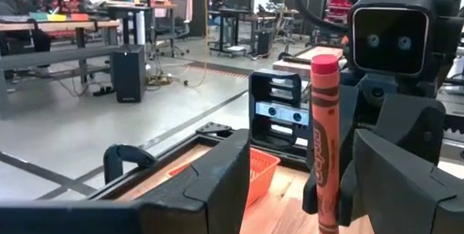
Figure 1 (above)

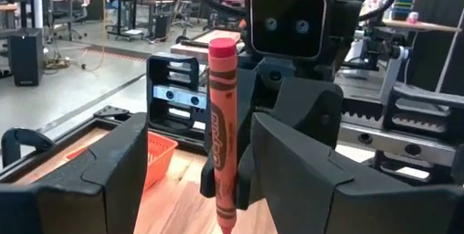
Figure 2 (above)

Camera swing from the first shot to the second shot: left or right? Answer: Right.
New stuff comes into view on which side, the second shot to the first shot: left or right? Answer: Left.
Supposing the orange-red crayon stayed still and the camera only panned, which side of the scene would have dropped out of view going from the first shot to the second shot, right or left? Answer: Left.
